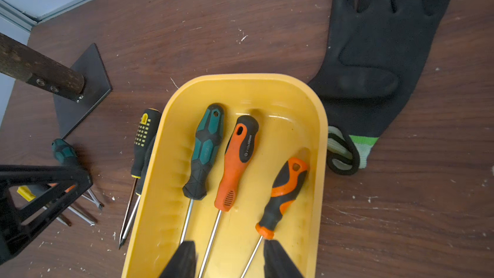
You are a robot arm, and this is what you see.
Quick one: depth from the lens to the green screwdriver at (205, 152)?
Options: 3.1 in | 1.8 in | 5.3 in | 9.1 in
9.1 in
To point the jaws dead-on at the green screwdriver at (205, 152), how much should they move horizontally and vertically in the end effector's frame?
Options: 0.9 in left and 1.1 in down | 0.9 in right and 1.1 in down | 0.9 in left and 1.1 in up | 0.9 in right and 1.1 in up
0.9 in left and 1.1 in down
